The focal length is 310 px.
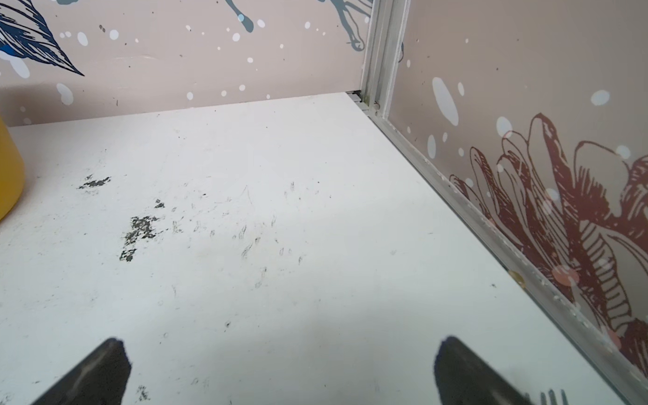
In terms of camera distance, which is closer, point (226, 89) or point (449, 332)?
point (449, 332)

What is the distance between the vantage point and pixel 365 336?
0.728 feet

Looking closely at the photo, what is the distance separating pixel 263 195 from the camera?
0.308 meters

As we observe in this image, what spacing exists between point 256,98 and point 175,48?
0.446 feet

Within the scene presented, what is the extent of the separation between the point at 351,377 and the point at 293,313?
0.169 ft

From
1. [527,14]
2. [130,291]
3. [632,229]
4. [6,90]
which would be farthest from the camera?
[6,90]

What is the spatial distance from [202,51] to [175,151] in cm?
16.3

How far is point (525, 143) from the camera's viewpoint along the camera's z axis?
1.015ft

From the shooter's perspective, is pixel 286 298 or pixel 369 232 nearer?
pixel 286 298

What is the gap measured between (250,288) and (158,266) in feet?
0.249

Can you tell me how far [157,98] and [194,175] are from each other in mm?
191

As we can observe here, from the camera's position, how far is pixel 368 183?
1.107ft

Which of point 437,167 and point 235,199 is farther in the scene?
point 437,167

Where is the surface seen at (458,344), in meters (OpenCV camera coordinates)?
(0.037, 0.037, 0.098)

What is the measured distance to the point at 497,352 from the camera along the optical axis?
8.92 inches

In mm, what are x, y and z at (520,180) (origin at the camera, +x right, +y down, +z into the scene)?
(181, -21, 323)

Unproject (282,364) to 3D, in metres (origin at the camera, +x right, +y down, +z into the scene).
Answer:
(-0.027, 0.092, 0.201)

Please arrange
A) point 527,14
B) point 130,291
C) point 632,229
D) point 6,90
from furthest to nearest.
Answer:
point 6,90 → point 527,14 → point 632,229 → point 130,291

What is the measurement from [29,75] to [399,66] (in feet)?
1.686

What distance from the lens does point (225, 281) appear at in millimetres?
235

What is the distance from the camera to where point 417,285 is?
0.840 feet

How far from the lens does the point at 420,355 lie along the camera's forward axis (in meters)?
0.218

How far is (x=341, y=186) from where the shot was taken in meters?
0.330
